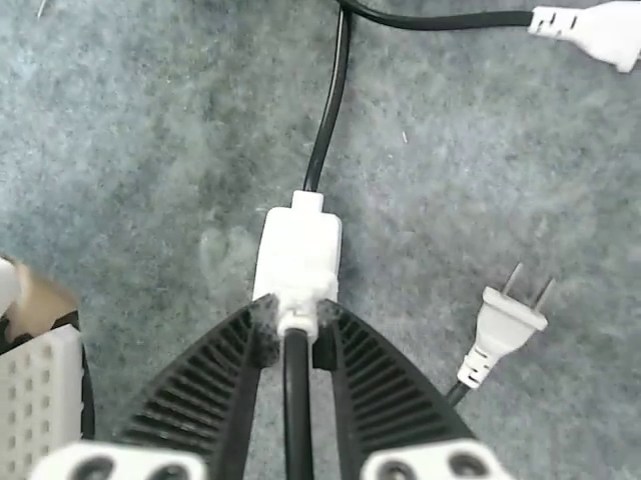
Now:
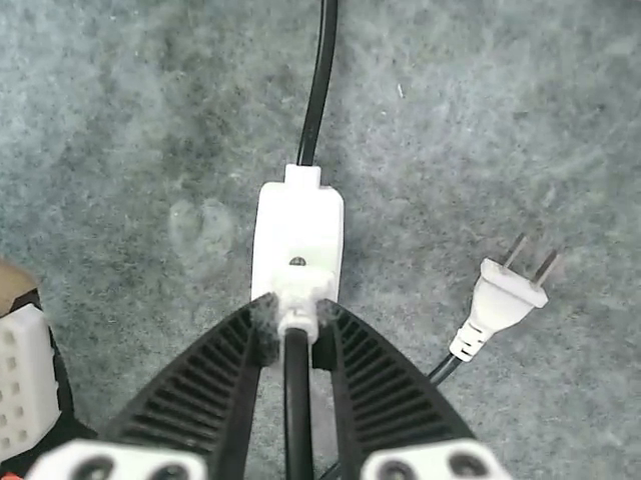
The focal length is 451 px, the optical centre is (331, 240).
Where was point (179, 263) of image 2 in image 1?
[205, 286]
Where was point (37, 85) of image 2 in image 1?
[101, 133]
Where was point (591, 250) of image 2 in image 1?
[587, 280]
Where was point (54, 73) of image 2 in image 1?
[116, 124]
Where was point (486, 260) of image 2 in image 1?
[487, 288]
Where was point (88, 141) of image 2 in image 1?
[138, 179]
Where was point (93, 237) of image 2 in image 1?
[132, 262]
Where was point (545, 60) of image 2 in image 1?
[529, 111]
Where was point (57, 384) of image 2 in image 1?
[83, 404]
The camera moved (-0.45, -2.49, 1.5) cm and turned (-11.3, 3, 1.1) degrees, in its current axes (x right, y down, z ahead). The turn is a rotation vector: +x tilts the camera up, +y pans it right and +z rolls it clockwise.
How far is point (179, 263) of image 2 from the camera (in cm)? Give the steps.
Same point in image 1: (205, 286)
Lens distortion: small
Without the rotation = (205, 286) rotated by (11.3, -3, -1.1) degrees = (179, 199)
Parallax in y = 199 - 263 = -64 px
Pixels from centre = 199 - 240 = -41 px
Depth = (focal length * move down - pixels from centre * move ahead) / parallax = (451 * (-2.49) - (-41) * 1.5) / (-64) = (-1122.99 - (-61.5)) / (-64) = -1061.49 / (-64) = 16.6 cm
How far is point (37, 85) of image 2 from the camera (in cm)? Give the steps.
Same point in image 1: (101, 133)
Lens distortion: small
Without the rotation = (101, 133) rotated by (11.3, -3, -1.1) degrees = (49, 33)
Parallax in y = 33 - 85 = -52 px
Pixels from centre = 33 - 240 = -207 px
Depth = (focal length * move down - pixels from centre * move ahead) / parallax = (451 * (-2.49) - (-207) * 1.5) / (-52) = (-1122.99 - (-310.5)) / (-52) = -812.49 / (-52) = 15.6 cm
